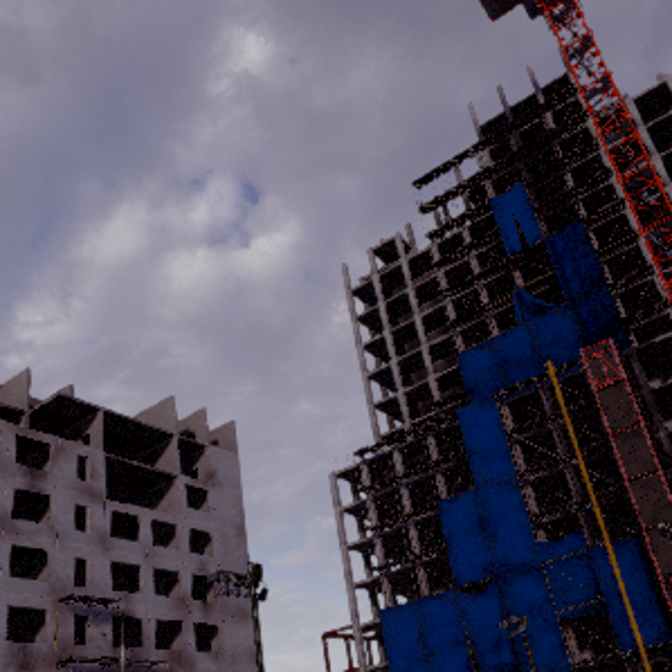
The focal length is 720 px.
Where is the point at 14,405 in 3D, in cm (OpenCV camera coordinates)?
(-2594, 599, 5821)

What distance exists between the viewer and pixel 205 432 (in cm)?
6755

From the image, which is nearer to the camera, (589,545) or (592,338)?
(589,545)

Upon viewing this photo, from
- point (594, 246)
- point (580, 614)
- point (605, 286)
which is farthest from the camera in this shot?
point (594, 246)

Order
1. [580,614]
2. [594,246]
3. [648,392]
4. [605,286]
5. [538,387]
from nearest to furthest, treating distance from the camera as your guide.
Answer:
[580,614] → [648,392] → [538,387] → [605,286] → [594,246]

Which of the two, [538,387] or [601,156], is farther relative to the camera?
[601,156]

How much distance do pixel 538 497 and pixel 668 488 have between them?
1453 cm

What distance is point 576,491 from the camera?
59165mm

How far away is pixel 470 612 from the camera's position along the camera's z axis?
58.3 m

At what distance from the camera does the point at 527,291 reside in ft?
242

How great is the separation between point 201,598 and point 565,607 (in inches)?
1236

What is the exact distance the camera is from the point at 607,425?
57155mm

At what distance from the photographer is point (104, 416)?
59.0 m

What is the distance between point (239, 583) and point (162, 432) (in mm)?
35308

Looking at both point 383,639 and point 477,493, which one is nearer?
point 477,493

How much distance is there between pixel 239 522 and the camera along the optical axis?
65251 mm

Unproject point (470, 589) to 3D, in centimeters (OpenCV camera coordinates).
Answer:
(1195, 2265, 6101)

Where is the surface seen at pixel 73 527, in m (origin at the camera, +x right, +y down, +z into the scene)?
(-18.75, 13.90, 50.31)

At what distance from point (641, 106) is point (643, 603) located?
51.2m

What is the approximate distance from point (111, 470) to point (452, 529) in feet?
98.1

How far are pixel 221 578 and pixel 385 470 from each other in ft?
160

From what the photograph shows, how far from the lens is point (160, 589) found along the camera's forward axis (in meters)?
57.7

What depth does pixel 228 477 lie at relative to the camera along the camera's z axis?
66.9 m
